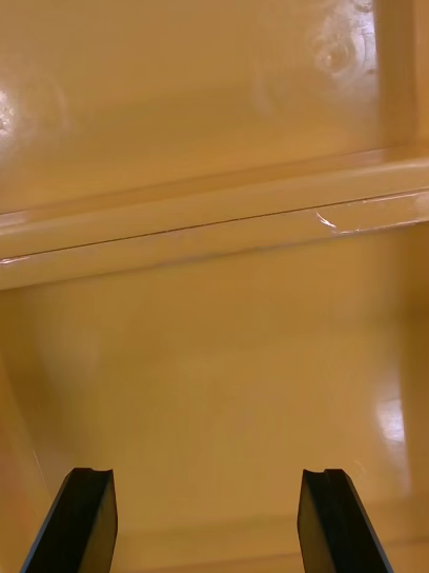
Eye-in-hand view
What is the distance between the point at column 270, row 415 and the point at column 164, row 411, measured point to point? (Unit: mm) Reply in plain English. Close to 77 mm.
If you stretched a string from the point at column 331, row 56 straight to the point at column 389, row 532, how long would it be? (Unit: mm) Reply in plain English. Best guess: 354 mm.
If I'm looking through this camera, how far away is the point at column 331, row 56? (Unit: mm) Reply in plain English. Depth: 236 mm.
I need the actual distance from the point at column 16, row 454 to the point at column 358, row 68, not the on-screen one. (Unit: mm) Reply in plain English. Somewhere around 338 mm.
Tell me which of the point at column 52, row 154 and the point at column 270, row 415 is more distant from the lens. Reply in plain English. The point at column 270, row 415.
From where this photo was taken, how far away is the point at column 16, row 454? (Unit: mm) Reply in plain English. 293 mm.
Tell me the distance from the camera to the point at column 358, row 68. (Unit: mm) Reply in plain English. I'd say 238 mm.
